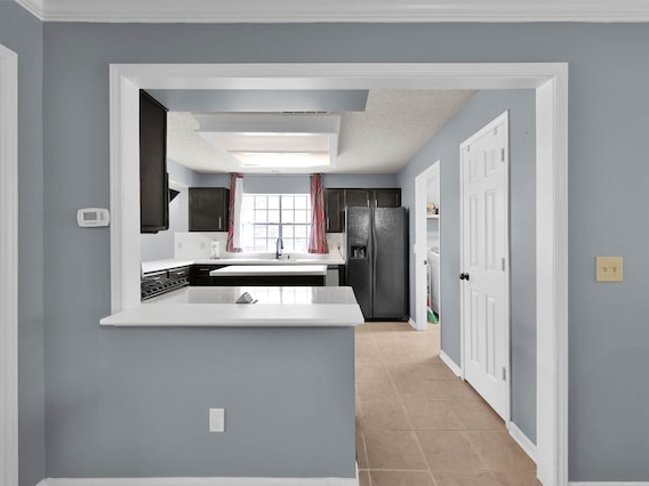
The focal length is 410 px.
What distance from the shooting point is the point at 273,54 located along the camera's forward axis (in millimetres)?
2049

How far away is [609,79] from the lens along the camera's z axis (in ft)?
6.63

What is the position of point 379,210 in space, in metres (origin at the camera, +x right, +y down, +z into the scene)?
(0.83, -0.49, 6.20)

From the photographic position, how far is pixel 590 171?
2023 mm

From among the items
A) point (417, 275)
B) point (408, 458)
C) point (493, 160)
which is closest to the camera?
point (408, 458)

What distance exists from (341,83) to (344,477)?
196cm

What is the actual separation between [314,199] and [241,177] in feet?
4.17

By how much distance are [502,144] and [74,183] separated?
2.63 m

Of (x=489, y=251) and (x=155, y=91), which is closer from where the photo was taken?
(x=155, y=91)

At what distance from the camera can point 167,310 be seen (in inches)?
84.0

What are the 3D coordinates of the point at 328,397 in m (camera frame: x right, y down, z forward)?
(0.02, 0.76, 2.04)

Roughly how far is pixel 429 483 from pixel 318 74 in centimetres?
219

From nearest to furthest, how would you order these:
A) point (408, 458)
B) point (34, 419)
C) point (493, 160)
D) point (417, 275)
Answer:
point (34, 419) < point (408, 458) < point (493, 160) < point (417, 275)

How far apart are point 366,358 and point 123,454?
274cm

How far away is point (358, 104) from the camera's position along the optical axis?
2980 mm

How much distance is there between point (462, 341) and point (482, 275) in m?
0.79

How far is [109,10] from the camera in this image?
203 cm

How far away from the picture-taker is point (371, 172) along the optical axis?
692cm

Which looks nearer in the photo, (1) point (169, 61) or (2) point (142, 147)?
(1) point (169, 61)

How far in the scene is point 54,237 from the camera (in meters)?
2.06

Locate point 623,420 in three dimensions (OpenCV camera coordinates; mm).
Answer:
(1461, 869, 2023)

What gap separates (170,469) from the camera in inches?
80.6
